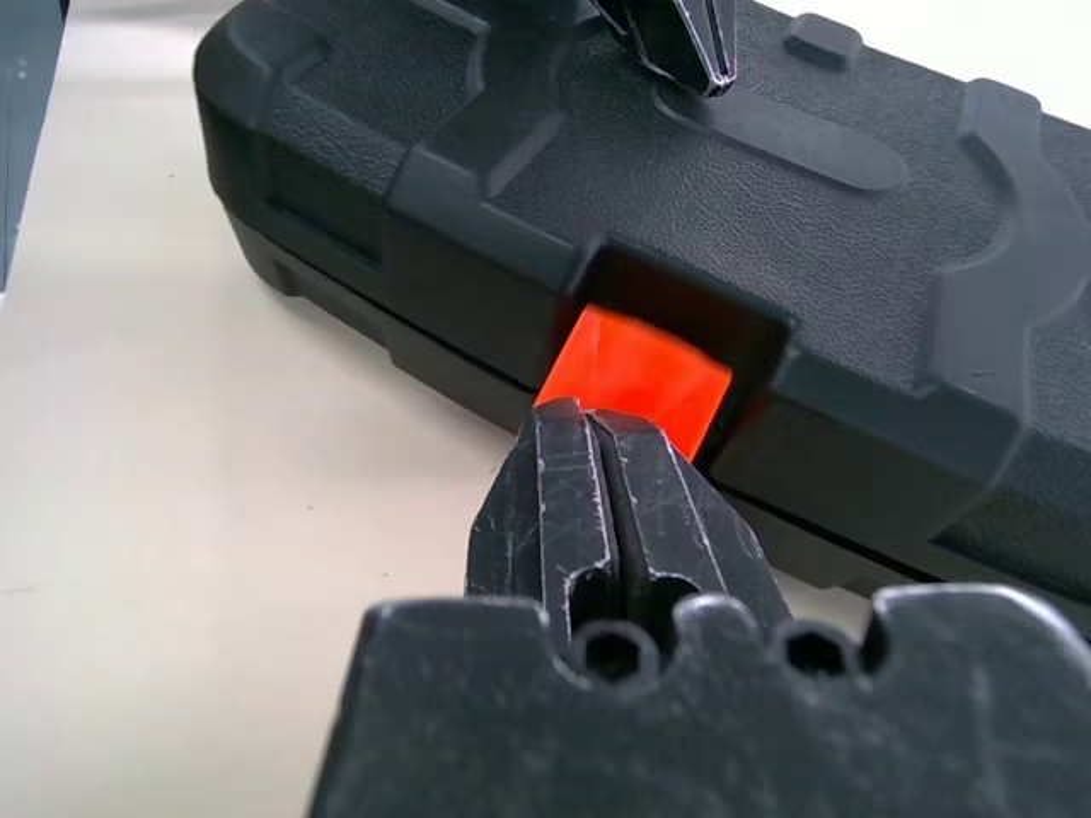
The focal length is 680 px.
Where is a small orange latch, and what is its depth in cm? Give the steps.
Pixel: (640, 370)
Opposite edges: (559, 352), (716, 409)
Size in the image = sqrt((716 - 559)^2 + (409 - 352)^2) = 167 px
Physical size: about 2.8 cm
Distance from the camera = focal length * physical size / size in the image = 680 * 2.8 / 167 = 11.4 cm
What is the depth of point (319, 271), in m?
0.152
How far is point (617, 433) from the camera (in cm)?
8.7
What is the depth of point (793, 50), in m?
0.174
